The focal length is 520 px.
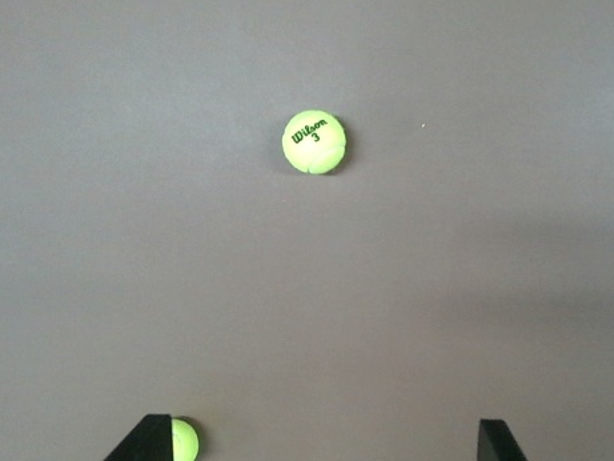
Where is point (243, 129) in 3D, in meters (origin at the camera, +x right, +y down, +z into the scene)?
(-0.073, -0.117, 0.619)

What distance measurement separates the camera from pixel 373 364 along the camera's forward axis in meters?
0.630

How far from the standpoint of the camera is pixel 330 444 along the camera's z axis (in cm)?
65.4

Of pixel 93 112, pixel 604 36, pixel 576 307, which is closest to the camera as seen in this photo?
pixel 604 36

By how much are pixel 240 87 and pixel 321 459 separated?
0.474 meters

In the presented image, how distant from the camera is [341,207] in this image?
61.1cm

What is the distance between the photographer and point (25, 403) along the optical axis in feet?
2.354

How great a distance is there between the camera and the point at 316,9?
0.586 metres

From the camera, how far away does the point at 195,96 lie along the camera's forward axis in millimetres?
623

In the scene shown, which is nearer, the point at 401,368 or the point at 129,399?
the point at 401,368

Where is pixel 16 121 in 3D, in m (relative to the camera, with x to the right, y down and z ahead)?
(-0.349, -0.130, 0.664)

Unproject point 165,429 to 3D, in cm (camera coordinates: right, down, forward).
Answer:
(-4.2, 5.9, 15.4)

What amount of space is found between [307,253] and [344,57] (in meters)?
0.229

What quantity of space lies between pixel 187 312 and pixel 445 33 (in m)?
0.451

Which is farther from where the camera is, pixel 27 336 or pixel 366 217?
pixel 27 336

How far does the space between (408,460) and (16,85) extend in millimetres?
666

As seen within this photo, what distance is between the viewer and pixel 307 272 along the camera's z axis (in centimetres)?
62.9

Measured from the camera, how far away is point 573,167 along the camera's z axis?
560mm

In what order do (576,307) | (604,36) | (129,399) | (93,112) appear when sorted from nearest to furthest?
(604,36) → (576,307) → (93,112) → (129,399)

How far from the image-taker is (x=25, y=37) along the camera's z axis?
2.124ft

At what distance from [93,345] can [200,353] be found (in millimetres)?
142

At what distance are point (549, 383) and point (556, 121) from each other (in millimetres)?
311
